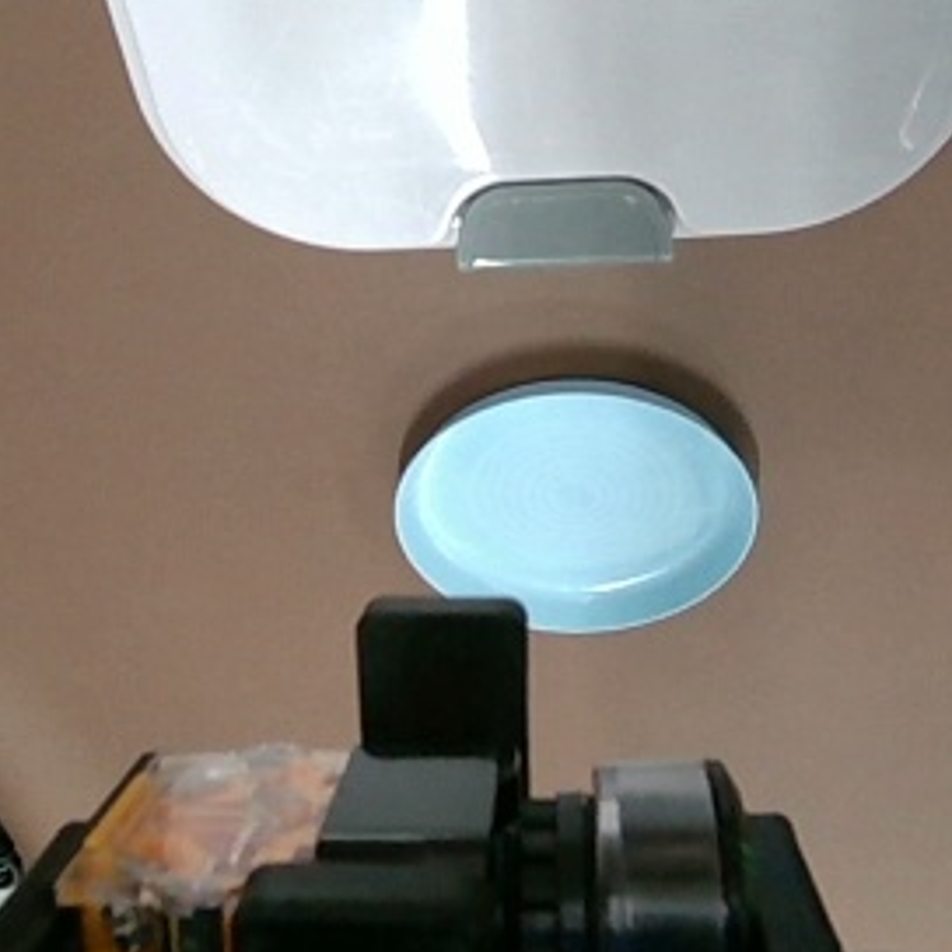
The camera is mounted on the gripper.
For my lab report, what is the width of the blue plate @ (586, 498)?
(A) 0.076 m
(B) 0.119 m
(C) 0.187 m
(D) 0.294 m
C
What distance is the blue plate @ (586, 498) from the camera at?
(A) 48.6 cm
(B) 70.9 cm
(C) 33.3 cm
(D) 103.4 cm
B
